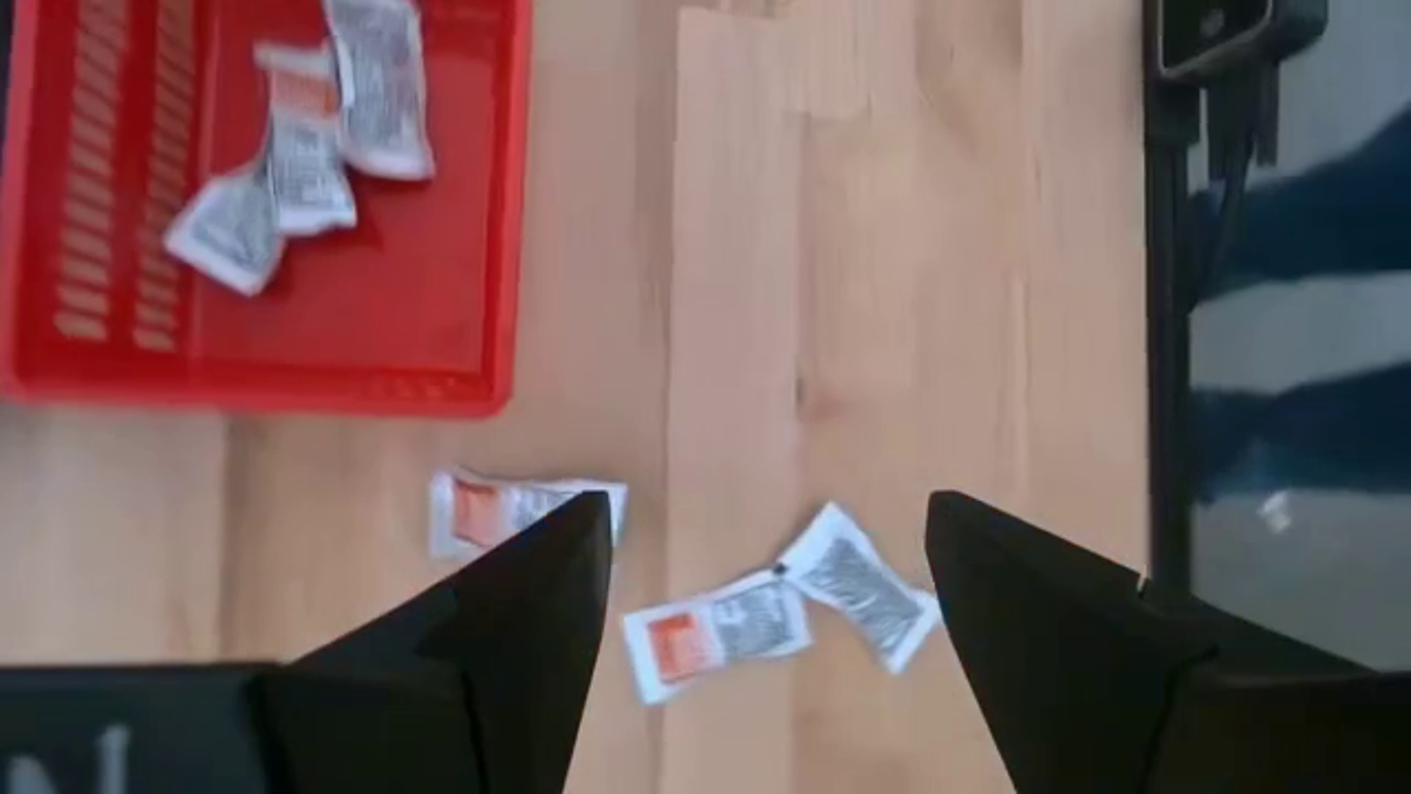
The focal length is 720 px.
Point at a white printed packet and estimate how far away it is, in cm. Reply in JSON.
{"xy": [389, 111], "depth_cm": 22.2}
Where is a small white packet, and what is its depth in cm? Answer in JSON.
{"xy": [834, 570], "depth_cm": 26.0}
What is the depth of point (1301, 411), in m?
0.311
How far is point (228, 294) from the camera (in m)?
0.218
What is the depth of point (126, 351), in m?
0.191
